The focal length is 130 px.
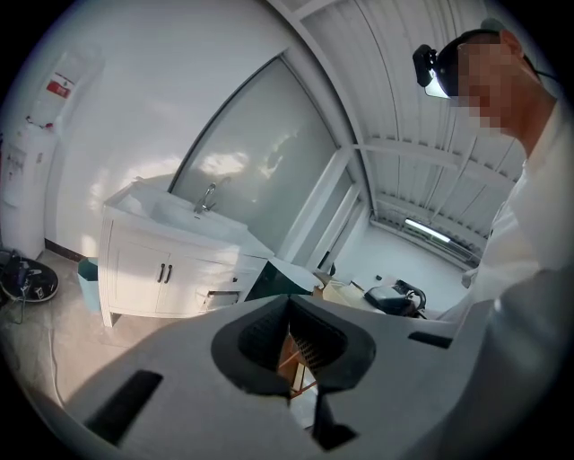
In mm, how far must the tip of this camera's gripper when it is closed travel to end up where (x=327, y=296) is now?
85

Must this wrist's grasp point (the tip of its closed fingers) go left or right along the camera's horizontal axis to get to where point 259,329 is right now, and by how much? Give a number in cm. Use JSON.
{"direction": "left", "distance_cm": 2.5}

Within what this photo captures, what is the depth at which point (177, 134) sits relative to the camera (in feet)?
2.100

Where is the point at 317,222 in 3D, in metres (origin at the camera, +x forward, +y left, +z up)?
(2.473, -0.565, 0.135)

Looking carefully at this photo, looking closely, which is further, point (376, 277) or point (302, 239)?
point (376, 277)

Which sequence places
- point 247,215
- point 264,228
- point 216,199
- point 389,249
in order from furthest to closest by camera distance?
1. point 389,249
2. point 264,228
3. point 247,215
4. point 216,199

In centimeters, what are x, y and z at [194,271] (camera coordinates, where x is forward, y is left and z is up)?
(64.8, 51.9, -23.4)

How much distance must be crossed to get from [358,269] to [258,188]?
13.686 ft

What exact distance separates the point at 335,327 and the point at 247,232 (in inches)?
51.70

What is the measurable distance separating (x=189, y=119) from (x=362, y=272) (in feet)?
16.673

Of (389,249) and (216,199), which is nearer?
(216,199)

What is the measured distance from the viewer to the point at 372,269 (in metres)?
3.891

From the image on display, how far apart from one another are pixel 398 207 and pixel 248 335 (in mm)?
3888

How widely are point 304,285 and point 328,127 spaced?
2.130m

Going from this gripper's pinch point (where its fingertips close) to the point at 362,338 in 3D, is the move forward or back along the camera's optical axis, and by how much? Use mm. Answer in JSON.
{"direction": "back", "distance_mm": 60}

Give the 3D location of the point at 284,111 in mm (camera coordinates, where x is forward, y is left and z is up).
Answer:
(1191, 30, 1274)

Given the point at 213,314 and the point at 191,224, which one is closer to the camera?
the point at 213,314

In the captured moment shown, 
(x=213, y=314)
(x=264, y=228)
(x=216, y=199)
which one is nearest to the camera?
(x=213, y=314)

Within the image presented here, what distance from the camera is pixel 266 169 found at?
4.504 feet

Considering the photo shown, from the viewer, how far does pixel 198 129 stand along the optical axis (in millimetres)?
715

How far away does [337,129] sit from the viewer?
1654 mm

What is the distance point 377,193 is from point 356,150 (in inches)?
61.55

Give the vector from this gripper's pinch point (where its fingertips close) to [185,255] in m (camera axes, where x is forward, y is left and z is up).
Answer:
(0.469, 0.521, -0.077)

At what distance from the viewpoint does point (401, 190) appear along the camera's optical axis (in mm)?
2396

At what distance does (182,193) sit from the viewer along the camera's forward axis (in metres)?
0.937

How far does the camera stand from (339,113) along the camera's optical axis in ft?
4.706

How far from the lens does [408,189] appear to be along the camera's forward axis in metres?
2.218
